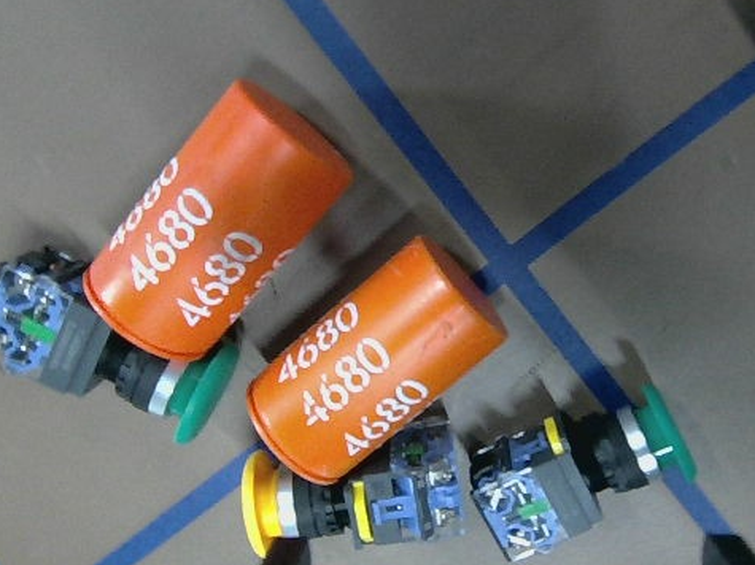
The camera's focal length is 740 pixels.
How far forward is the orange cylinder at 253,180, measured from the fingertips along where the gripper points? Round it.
6 centimeters.
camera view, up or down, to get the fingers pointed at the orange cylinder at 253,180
Up.
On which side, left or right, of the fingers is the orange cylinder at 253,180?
Left.
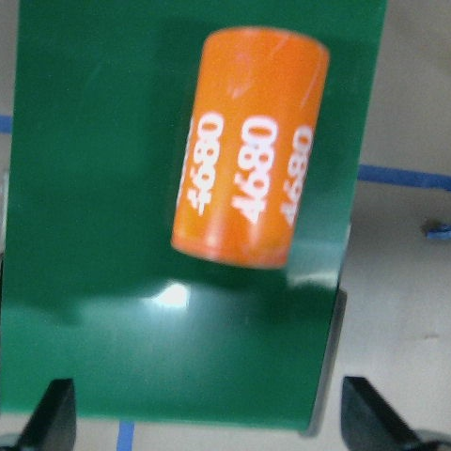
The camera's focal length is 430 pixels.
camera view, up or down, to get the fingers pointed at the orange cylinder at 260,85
Up.
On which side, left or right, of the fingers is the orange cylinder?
Right.
